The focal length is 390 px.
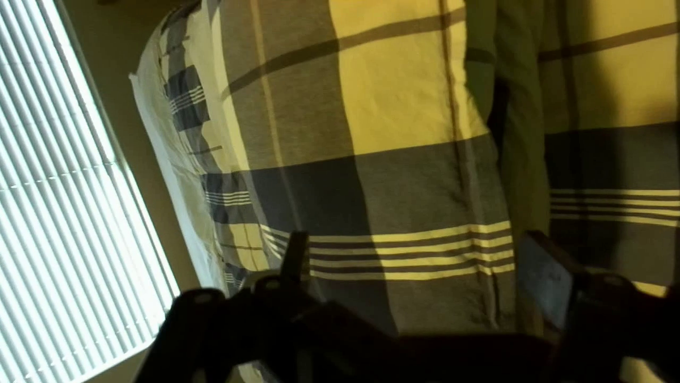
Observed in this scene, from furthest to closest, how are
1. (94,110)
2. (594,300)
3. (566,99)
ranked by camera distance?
1. (94,110)
2. (566,99)
3. (594,300)

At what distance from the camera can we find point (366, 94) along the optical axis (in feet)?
0.91

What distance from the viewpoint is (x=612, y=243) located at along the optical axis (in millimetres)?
408

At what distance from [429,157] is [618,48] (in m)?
0.22

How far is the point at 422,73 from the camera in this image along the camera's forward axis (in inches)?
10.22

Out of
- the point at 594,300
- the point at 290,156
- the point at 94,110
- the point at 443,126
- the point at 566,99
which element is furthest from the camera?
the point at 94,110

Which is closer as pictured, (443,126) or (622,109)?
(443,126)

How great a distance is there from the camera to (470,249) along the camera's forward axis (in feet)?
0.90

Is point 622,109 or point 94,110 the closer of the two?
point 622,109

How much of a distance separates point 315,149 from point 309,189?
0.03 metres

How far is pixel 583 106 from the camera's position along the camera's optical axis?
382mm

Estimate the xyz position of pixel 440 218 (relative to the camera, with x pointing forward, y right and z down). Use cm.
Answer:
(27.6, 6.9, 1.7)

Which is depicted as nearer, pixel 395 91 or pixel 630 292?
pixel 630 292

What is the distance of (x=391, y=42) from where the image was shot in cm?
26.4

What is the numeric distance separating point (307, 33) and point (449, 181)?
149 millimetres

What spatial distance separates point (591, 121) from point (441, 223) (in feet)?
0.73

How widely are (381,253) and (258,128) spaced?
148mm

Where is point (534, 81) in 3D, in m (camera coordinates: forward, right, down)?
(0.367, 0.181, -0.106)

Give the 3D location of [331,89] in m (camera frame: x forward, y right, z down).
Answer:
(0.288, -0.008, -0.077)

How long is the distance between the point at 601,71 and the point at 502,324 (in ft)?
0.83

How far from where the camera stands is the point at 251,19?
30.9cm

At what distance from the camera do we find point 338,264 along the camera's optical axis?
319 mm

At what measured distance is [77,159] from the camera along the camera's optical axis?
1.02m
